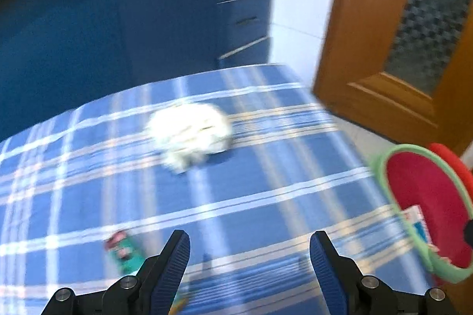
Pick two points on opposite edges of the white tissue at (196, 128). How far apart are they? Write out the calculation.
Actual size ≈ 6.6 cm
Endpoints: (157, 148), (224, 114)
Size in pixels = √((224 - 157)² + (148 - 114)²) = 75 px
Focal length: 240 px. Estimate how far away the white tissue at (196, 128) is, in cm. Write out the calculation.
Depth = focal length × actual size / size in pixels = 240 × 6.6 / 75 = 21.1 cm
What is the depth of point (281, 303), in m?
0.153
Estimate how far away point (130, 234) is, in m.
0.174
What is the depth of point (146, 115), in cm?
25.8
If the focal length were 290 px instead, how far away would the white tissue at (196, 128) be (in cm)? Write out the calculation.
Depth = focal length × actual size / size in pixels = 290 × 6.6 / 75 = 25.5 cm
